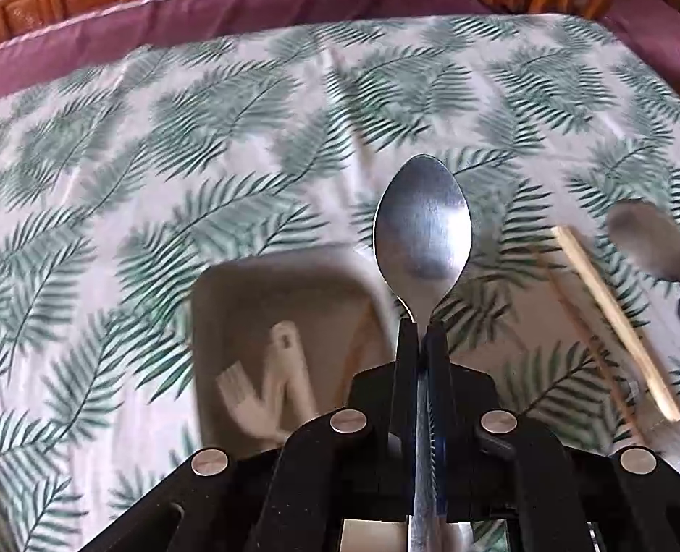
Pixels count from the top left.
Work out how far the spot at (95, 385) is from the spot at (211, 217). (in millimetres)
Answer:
171 millimetres
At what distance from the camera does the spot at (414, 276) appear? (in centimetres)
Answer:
13.7 centimetres
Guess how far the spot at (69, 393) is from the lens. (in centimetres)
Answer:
28.6 centimetres
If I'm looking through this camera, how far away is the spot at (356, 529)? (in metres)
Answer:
0.221 metres
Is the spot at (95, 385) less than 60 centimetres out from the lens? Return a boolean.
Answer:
true
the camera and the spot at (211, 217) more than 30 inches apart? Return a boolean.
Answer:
false
